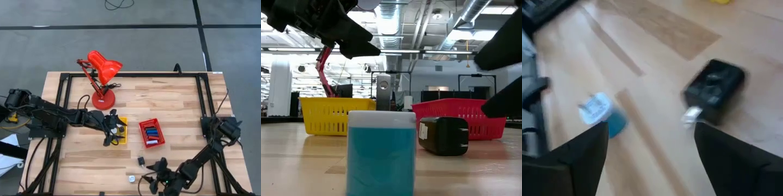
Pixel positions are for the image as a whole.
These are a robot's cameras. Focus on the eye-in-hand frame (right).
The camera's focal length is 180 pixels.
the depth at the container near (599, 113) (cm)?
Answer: 15.1 centimetres
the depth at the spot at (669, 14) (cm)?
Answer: 25.5 centimetres
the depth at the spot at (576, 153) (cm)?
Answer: 6.3 centimetres
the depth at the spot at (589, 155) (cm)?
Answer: 7.2 centimetres
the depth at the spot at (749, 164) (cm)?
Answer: 6.6 centimetres
